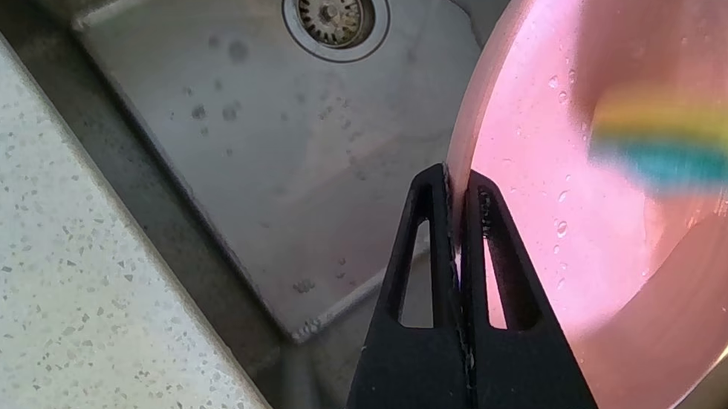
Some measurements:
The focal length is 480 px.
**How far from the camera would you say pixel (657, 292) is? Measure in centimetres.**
Close to 20.5cm.

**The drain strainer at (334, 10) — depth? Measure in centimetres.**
About 54.9cm.

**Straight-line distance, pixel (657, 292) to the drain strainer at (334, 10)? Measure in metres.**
0.458m or so.

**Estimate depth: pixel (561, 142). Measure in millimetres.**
About 161mm.

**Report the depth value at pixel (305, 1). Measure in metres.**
0.545m.

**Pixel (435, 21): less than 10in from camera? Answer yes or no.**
no

